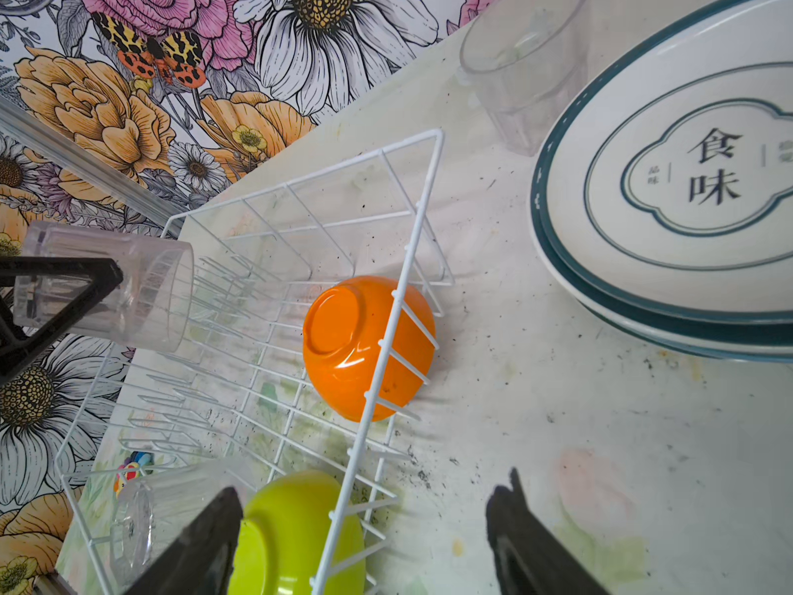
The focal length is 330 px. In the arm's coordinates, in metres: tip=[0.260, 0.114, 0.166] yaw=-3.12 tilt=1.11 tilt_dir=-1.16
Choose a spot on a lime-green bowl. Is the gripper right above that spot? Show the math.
Lime-green bowl: pixel (284, 527)
Spot straight below the gripper: (514, 508)
Offset right in the picture ≈ -0.126 m
Offset up in the picture ≈ -0.009 m
Picture right, in the arm's axes = (cos(yaw), sin(yaw)) = (cos(-3.12), sin(-3.12)) = (-1.000, -0.022)
Picture up, in the arm's axes = (-sin(yaw), cos(yaw)) = (0.022, -1.000)
Move = offset right × picture right + offset up × picture up = -0.126 × (-1.000, -0.022) + (-0.009) × (0.022, -1.000) = (0.126, 0.012) m
Target = tip + move = (0.260, 0.114) + (0.126, 0.012) = (0.386, 0.126) m
Distance to move = √(0.126² + 0.012²) = 0.127 m
Lined up (within 0.02 m)? 0.127 ≥ 0.02, so no
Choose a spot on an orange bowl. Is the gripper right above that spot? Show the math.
Orange bowl: pixel (347, 319)
Spot straight below the gripper: (514, 508)
Offset right in the picture ≈ -0.071 m
Offset up in the picture ≈ 0.113 m
Picture right, in the arm's axes = (cos(yaw), sin(yaw)) = (cos(-3.12), sin(-3.12)) = (-1.000, -0.022)
Picture up, in the arm's axes = (-sin(yaw), cos(yaw)) = (0.022, -1.000)
Move = offset right × picture right + offset up × picture up = -0.071 × (-1.000, -0.022) + 0.113 × (0.022, -1.000) = (0.073, -0.111) m
Target = tip + move = (0.260, 0.114) + (0.073, -0.111) = (0.333, 0.003) m
Distance to move = √(0.073² + (-0.111)²) = 0.133 m
Lined up (within 0.02 m)? 0.133 ≥ 0.02, so no
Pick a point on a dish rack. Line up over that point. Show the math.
Dish rack: pixel (215, 399)
Spot straight below the gripper: (514, 508)
Offset right in the picture ≈ -0.346 m
Offset up in the picture ≈ 0.122 m
Picture right, in the arm's axes = (cos(yaw), sin(yaw)) = (cos(-3.12), sin(-3.12)) = (-1.000, -0.022)
Picture up, in the arm's axes = (-sin(yaw), cos(yaw)) = (0.022, -1.000)
Move = offset right × picture right + offset up × picture up = -0.346 × (-1.000, -0.022) + 0.122 × (0.022, -1.000) = (0.349, -0.114) m
Target = tip + move = (0.260, 0.114) + (0.349, -0.114) = (0.609, 0.000) m
Distance to move = √(0.349² + (-0.114)²) = 0.367 m
Lined up before the move (within 0.02 m)? 0.367 ≥ 0.02, so no
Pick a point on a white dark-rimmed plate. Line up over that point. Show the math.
White dark-rimmed plate: pixel (691, 205)
Spot straight below the gripper: (514, 508)
Offset right in the picture ≈ 0.131 m
Offset up in the picture ≈ 0.134 m
Picture right, in the arm's axes = (cos(yaw), sin(yaw)) = (cos(-3.12), sin(-3.12)) = (-1.000, -0.022)
Picture up, in the arm's axes = (-sin(yaw), cos(yaw)) = (0.022, -1.000)
Move = offset right × picture right + offset up × picture up = 0.131 × (-1.000, -0.022) + 0.134 × (0.022, -1.000) = (-0.128, -0.137) m
Target = tip + move = (0.260, 0.114) + (-0.128, -0.137) = (0.132, -0.023) m
Distance to move = √((-0.128)² + (-0.137)²) = 0.187 m
Lined up before the move (within 0.02 m)? 0.187 ≥ 0.02, so no
